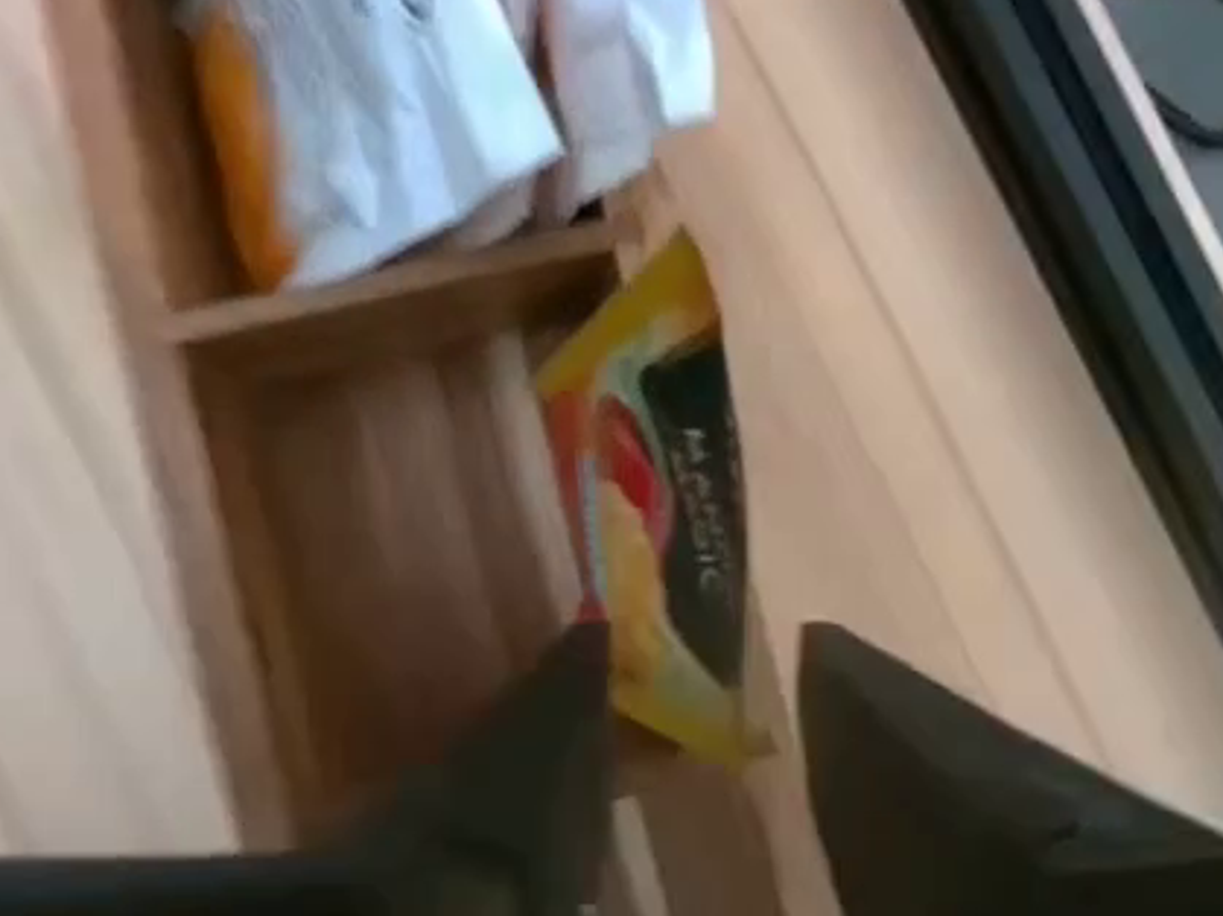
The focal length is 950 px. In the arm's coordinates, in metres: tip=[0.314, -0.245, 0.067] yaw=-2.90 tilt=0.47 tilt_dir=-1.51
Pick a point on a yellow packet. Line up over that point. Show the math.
Yellow packet: pixel (661, 541)
Going straight down, the gripper lands at: (702, 658)
Gap right in the picture ~ -0.004 m
Gap up in the picture ~ 0.016 m
Picture right, in the arm's axes = (cos(yaw), sin(yaw)) = (cos(-2.90), sin(-2.90)) = (-0.971, -0.239)
Picture up, in the arm's axes = (-sin(yaw), cos(yaw)) = (0.239, -0.971)
Move = gap right * picture right + gap up * picture up = -0.004 * (-0.971, -0.239) + 0.016 * (0.239, -0.971) = (0.008, -0.015) m
Target = tip + move = (0.314, -0.245) + (0.008, -0.015) = (0.322, -0.260) m
Length of the move = sqrt(0.008**2 + (-0.015)**2) = 0.017 m
Already lined up (within 0.02 m)? 0.017 < 0.02, so yes
